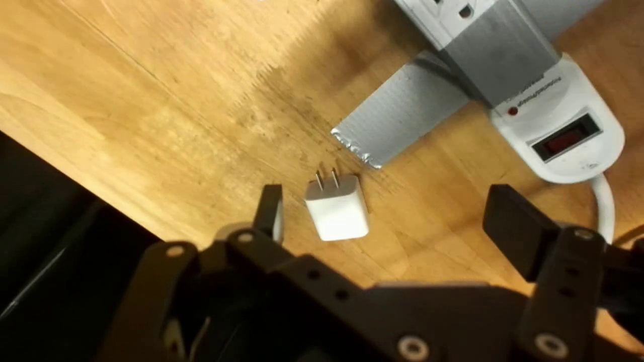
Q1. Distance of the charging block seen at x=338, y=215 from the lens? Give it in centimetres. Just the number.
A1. 28.1

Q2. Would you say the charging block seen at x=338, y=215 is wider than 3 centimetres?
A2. yes

